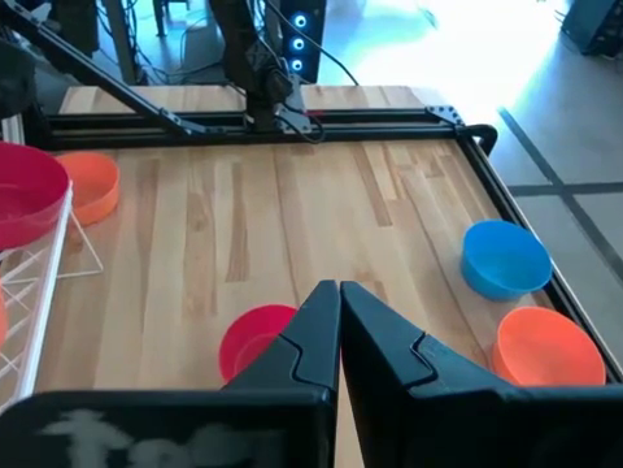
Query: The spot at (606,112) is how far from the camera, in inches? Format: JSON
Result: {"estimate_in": 105.2}
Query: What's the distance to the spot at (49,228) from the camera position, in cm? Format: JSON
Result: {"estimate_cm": 39.9}
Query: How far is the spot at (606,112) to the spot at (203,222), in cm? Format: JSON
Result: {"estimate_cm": 299.1}
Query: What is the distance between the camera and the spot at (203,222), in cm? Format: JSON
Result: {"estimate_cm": 61.7}
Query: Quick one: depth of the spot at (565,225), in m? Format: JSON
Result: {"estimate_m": 1.971}
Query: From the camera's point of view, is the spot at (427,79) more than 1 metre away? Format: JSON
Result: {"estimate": true}
